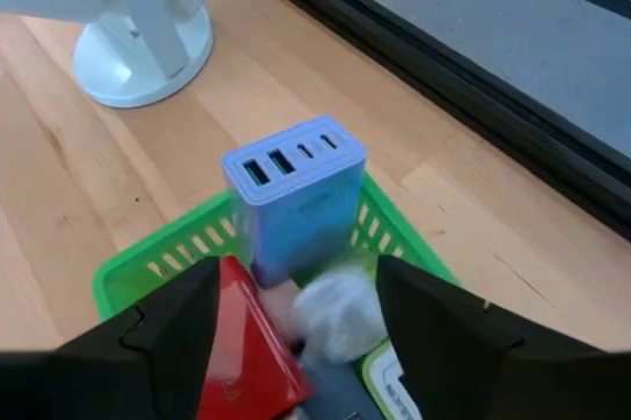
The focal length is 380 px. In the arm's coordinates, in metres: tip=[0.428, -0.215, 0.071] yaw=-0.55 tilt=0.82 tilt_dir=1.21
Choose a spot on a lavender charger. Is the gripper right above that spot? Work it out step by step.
Lavender charger: pixel (296, 191)
Going straight down, the gripper lands at: (313, 296)
Gap right in the image ~ -0.001 m
Gap up in the image ~ 0.027 m
Image right, in the arm's axes = (cos(yaw), sin(yaw)) = (cos(-0.55), sin(-0.55)) = (0.853, -0.523)
Image up, in the arm's axes = (-sin(yaw), cos(yaw)) = (0.523, 0.853)
Move = gap right * image right + gap up * image up = -0.001 * (0.853, -0.523) + 0.027 * (0.523, 0.853) = (0.013, 0.024) m
Target = tip + move = (0.428, -0.215) + (0.013, 0.024) = (0.441, -0.191) m
Distance to move = sqrt(0.013**2 + 0.024**2) = 0.027 m
Lined up (within 0.02 m)? 0.027 >= 0.02, so no
